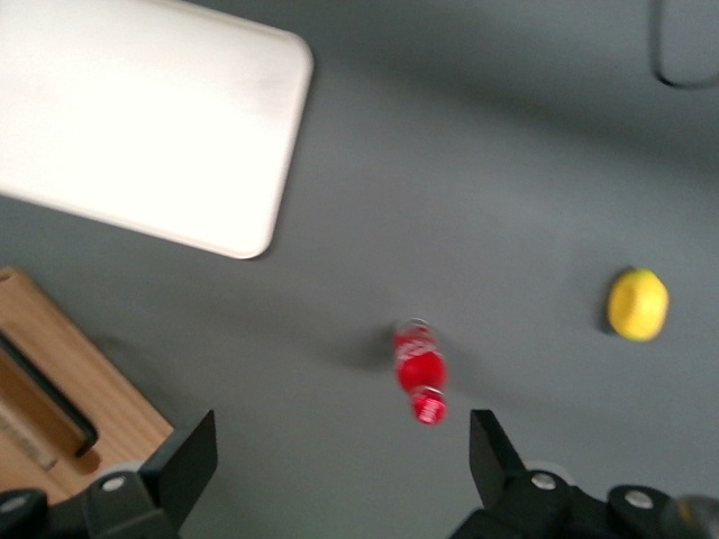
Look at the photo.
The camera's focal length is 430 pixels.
| the spot at pixel 173,161 camera range | 528 mm. |
| the spot at pixel 552,49 z-depth | 493 mm. |
| depth at the spot at pixel 476,93 | 504 mm. |
| depth reading for the spot at pixel 526,401 | 578 mm. |
| the spot at pixel 320,345 distance from viewpoint | 570 mm. |
| the spot at pixel 217,354 depth estimate | 578 mm. |
| the spot at pixel 398,213 distance from viewpoint | 534 mm. |
| 3D dist the spot at pixel 398,213 to the spot at pixel 320,345 | 199 mm. |
